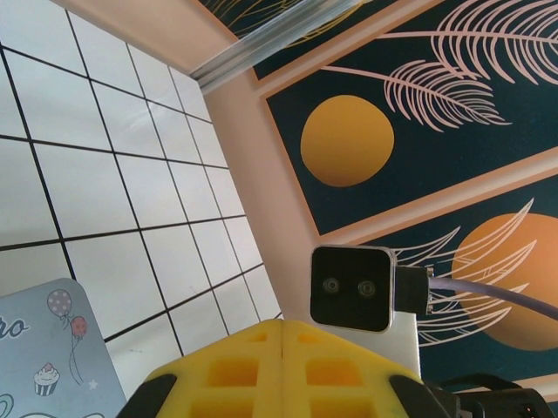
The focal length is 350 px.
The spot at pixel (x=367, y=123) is 27.4 cm above the work surface.
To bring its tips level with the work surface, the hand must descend 24.5 cm.
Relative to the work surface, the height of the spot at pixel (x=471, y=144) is 42.1 cm.
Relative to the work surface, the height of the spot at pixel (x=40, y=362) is 7.6 cm.
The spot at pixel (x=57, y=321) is 7.6 cm above the work surface.
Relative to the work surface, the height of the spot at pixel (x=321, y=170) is 15.9 cm.
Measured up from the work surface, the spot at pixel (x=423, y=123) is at 36.5 cm.
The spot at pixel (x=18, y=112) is 0.0 cm above the work surface.
